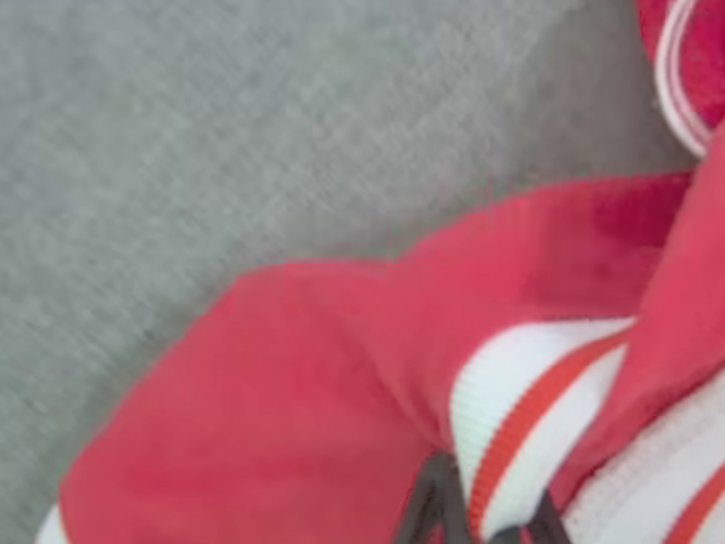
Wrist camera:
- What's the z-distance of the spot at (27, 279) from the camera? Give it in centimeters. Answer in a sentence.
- The distance between the lens and the spot at (27, 279) is 16.0 centimetres.
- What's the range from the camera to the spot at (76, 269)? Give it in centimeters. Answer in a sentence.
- The distance between the lens and the spot at (76, 269) is 16.0 centimetres.
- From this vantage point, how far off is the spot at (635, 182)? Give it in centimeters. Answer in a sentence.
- The distance from the camera to the spot at (635, 182) is 14.1 centimetres.
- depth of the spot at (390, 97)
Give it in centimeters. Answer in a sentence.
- The distance between the camera and the spot at (390, 97) comes out to 16.6 centimetres.
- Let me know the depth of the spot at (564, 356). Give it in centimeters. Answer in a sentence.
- Relative to the camera, the spot at (564, 356) sits at a depth of 10.1 centimetres.
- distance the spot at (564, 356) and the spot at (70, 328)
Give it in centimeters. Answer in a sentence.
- As the crow flies, the spot at (564, 356) to the spot at (70, 328) is 10.0 centimetres.
